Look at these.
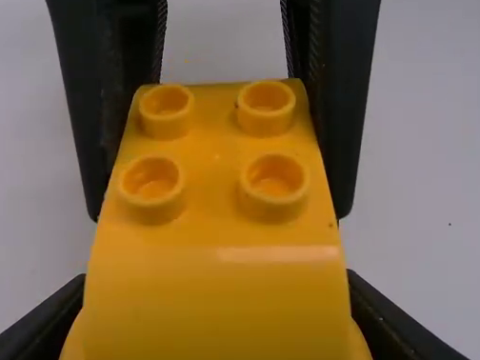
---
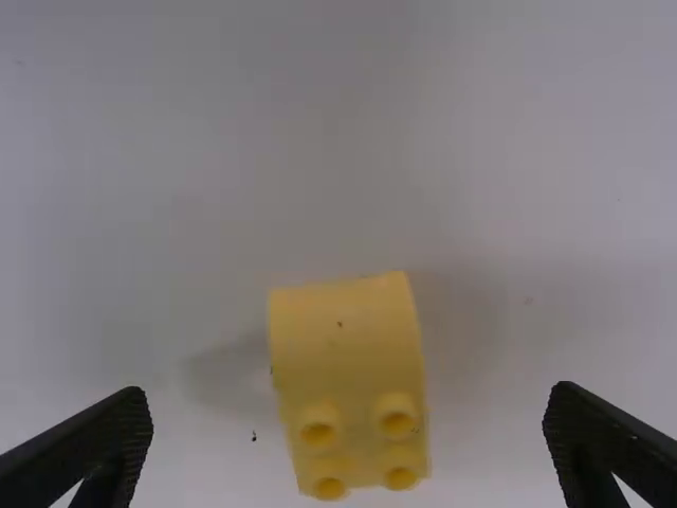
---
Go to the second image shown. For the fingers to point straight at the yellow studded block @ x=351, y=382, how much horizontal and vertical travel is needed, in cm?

right 0.0 centimetres, up 1.2 centimetres

